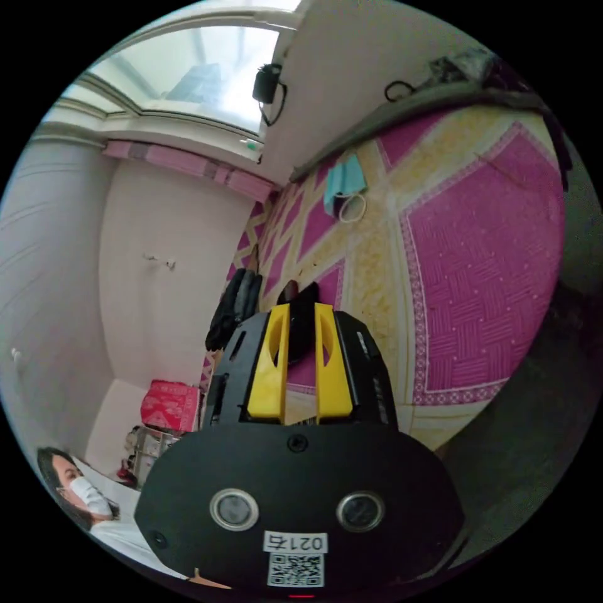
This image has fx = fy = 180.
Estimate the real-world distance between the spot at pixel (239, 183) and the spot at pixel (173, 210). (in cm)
It's about 103.5 centimetres.
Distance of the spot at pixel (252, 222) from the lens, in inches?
I'd estimate 80.0 inches.
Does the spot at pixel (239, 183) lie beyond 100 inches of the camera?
No
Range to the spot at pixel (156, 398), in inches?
Around 107.6 inches.
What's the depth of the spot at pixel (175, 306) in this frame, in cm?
I'd estimate 237.5 centimetres.
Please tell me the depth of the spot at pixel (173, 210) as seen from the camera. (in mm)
Depth: 1717 millimetres.
